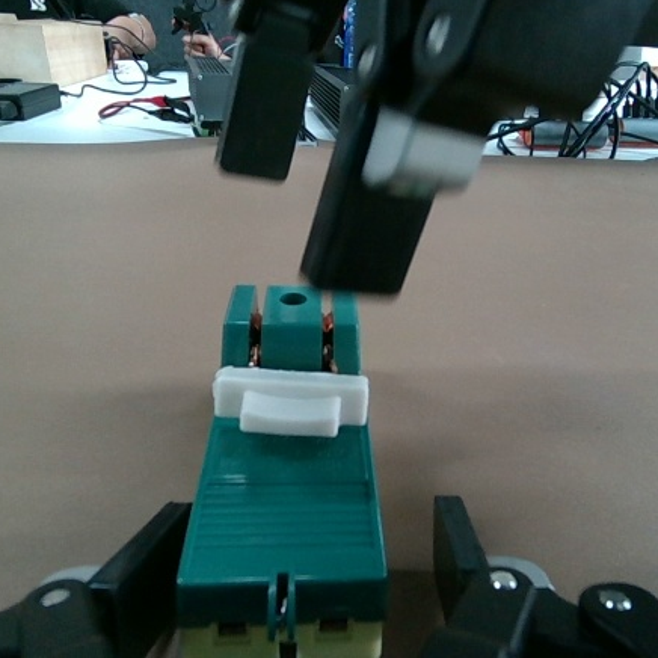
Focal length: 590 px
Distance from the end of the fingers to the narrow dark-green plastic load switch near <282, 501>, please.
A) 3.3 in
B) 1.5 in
B
